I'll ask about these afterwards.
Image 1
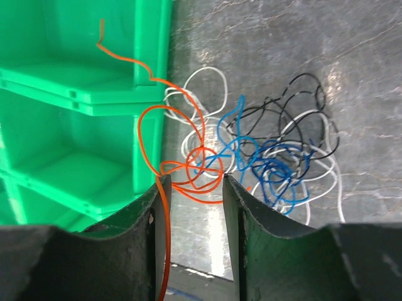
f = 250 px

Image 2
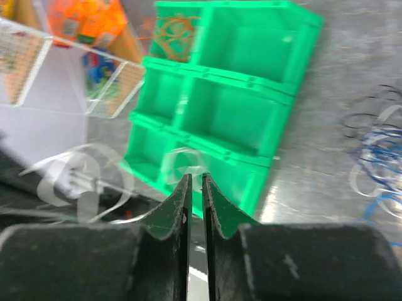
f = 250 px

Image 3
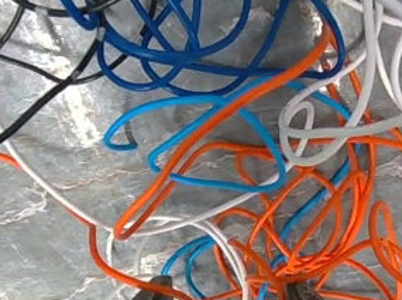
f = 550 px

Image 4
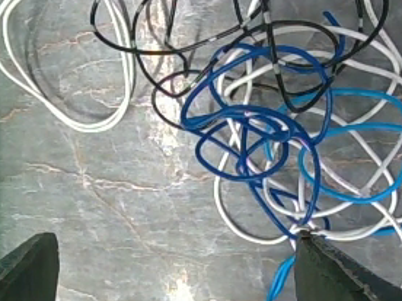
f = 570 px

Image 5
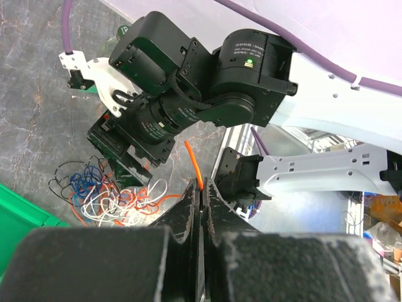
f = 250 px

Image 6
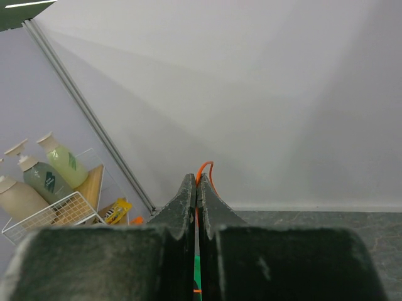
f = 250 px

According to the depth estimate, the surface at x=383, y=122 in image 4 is 20 cm from the camera.
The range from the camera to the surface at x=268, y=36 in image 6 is 63 cm.
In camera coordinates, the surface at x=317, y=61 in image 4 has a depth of 20 cm.
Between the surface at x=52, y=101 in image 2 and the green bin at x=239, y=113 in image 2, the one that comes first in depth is the green bin at x=239, y=113 in image 2.
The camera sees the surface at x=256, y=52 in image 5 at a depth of 21 cm.
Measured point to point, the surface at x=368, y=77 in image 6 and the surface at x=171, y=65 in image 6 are 54 cm apart.
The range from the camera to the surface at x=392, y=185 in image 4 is 21 cm.
